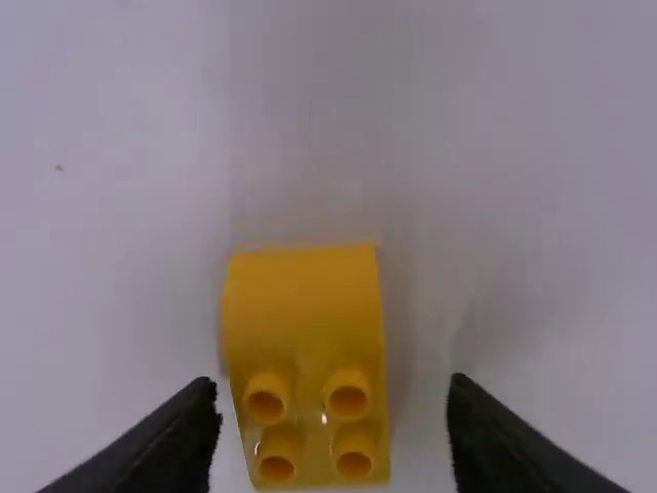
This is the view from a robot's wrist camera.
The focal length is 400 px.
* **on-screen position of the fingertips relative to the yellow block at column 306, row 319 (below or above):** below
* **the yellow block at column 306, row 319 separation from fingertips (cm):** 3.1
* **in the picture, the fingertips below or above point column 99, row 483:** above
